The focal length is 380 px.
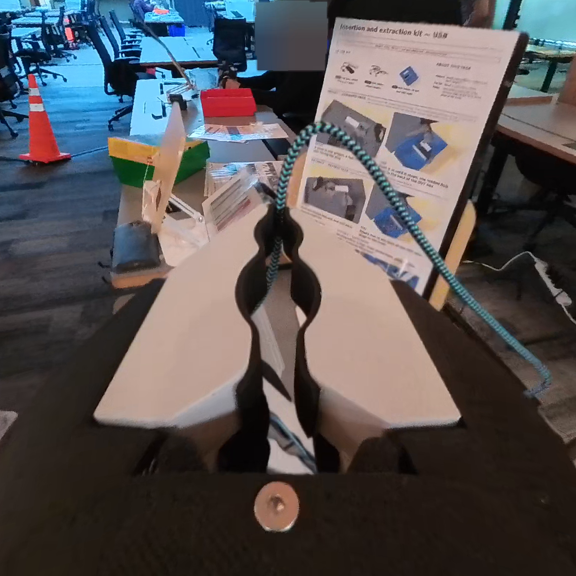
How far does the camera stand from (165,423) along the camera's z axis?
6.7 centimetres

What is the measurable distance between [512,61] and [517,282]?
1.932 meters

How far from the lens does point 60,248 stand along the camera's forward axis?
7.495 ft

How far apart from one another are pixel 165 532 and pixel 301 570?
0.68 inches

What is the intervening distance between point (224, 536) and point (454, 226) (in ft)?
2.008

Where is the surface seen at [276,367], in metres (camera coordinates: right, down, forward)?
(-0.021, 0.129, 0.690)

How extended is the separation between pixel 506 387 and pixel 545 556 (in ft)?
0.091

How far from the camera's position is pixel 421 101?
0.557 m

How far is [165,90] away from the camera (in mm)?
2354

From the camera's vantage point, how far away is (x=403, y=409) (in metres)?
0.070

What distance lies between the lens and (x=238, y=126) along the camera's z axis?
70.92 inches

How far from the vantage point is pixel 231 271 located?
9.9 cm

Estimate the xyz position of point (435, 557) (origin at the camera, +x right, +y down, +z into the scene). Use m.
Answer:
(0.017, 0.031, 0.050)

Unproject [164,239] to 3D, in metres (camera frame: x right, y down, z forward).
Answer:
(-0.336, -0.141, 1.018)

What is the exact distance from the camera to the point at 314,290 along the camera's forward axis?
9.7cm

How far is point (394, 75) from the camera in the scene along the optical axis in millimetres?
566
